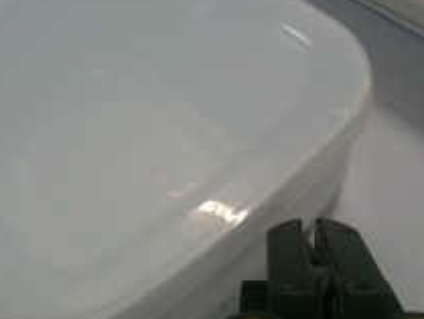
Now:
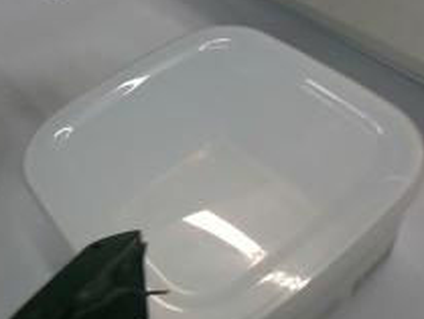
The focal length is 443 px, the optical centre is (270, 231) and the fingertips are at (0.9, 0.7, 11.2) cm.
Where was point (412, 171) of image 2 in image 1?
[355, 102]
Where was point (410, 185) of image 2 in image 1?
[352, 118]
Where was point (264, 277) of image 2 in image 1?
[165, 232]
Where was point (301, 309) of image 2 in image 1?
[209, 277]
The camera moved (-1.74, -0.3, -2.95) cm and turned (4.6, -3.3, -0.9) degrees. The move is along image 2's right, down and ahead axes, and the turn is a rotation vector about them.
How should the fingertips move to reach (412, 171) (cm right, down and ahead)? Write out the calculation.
In image 1: (355, 102)
Lens distortion: small
With the camera's turn undone = (355, 102) rotated by (-4.6, 3.3, 0.9) degrees = (382, 140)
Shift in y = 140 − 171 = -31 px
Pixels from centre = 140 − 231 = -91 px
Depth = (focal length × move down − pixels from centre × move ahead) ÷ shift = (443 × (-0.3) − (-91) × (-2.95)) ÷ (-31) = (-132.9 − 268.45) ÷ (-31) = -401.35 ÷ (-31) = 12.9 cm
Right of the camera = (x − centre x) × depth ÷ focal length = (412 − 270) × 12.9 ÷ 443 = 4.1 cm
Down from the camera = (y − centre y) × depth ÷ focal length = (171 − 231) × 12.9 ÷ 443 = -1.7 cm
Offset = (right, down, depth) − fingertips = (4.1, -1.7, 12.9) − (0.9, 0.7, 11.2) = (3.2, -2.4, 1.7) cm
Between the fingers? no
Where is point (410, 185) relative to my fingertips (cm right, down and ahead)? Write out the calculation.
In image 1: (352, 118)
Lens distortion: small
With the camera's turn undone = (352, 118) rotated by (-4.6, 3.3, 0.9) degrees = (379, 156)
Shift in x = 379 − 410 = -31 px
Pixels from centre = 379 − 270 = 109 px
Depth = (focal length × move right − pixels from centre × move ahead) ÷ shift = (443 × (-1.74) − 109 × (-2.95)) ÷ (-31) = (-770.82 − (-321.55)) ÷ (-31) = -449.27 ÷ (-31) = 14.5 cm
Right of the camera = (x − centre x) × depth ÷ focal length = (410 − 270) × 14.5 ÷ 443 = 4.6 cm
Down from the camera = (y − centre y) × depth ÷ focal length = (185 − 231) × 14.5 ÷ 443 = -1.5 cm
Offset = (right, down, depth) − fingertips = (4.6, -1.5, 14.5) − (0.9, 0.7, 11.2) = (3.7, -2.2, 3.3) cm
Between the fingers? no
